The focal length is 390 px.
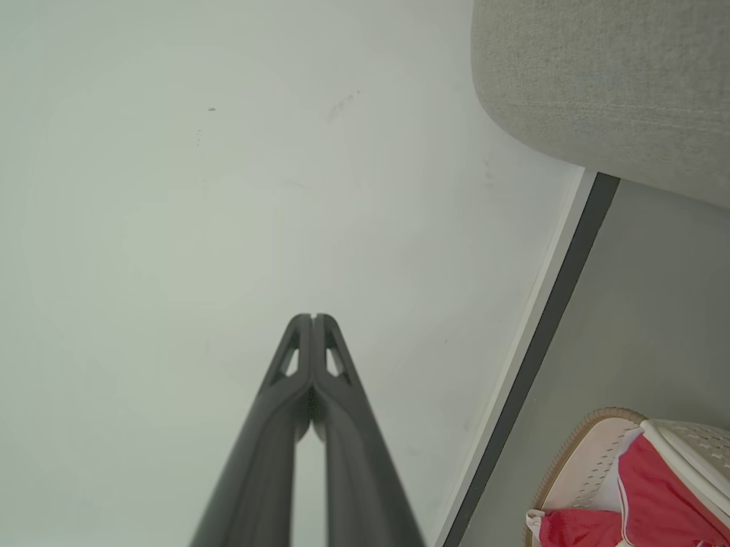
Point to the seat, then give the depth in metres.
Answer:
(666,90), 0.197 metres

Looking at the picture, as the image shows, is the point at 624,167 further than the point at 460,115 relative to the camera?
No

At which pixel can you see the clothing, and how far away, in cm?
[657, 507], 38.6 cm

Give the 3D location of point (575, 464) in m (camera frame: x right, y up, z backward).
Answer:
(0.255, -0.233, -0.476)

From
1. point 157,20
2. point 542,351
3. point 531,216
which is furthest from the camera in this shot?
point 542,351

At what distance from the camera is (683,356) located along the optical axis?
508 mm

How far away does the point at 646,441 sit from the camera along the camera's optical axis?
1.413 ft

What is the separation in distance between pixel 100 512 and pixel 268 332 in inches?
23.83

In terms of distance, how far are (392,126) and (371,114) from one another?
0.109ft

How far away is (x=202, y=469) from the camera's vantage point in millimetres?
724

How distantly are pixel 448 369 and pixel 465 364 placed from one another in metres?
0.03

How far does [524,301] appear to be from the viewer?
0.69 meters

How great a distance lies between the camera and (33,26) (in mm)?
408

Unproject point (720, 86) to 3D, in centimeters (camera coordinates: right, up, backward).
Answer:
(14.6, 7.7, -17.2)

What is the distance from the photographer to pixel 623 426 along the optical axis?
0.43 meters

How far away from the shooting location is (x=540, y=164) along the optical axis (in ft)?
1.96

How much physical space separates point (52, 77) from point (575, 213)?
74.1cm

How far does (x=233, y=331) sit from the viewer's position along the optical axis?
614 mm

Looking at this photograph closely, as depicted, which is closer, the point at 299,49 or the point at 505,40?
the point at 505,40
